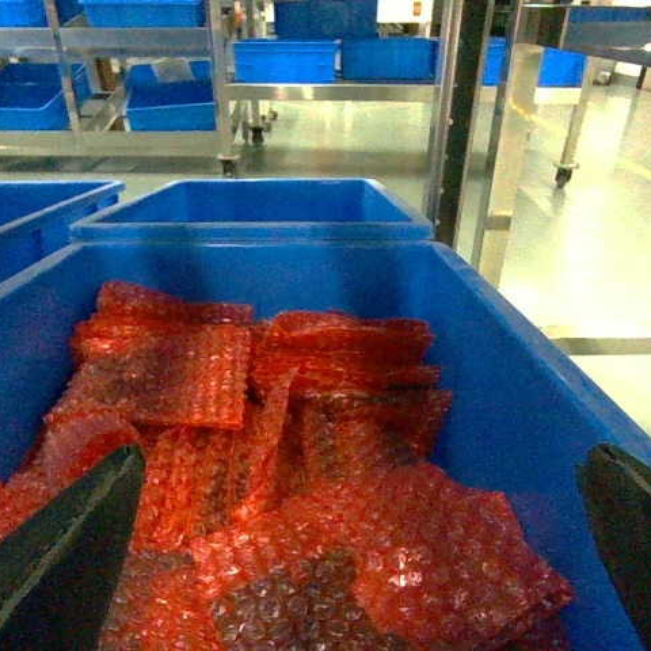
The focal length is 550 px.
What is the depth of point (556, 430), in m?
0.25
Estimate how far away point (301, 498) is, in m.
0.28
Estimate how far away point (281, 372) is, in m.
0.41
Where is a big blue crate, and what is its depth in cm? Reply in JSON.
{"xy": [262, 209], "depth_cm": 93.6}
